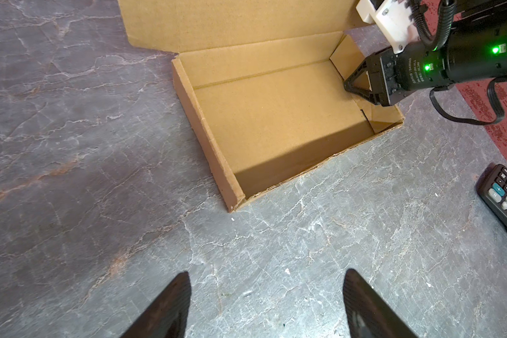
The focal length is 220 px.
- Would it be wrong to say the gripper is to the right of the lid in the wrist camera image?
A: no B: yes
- A: no
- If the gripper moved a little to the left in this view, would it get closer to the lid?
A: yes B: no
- A: yes
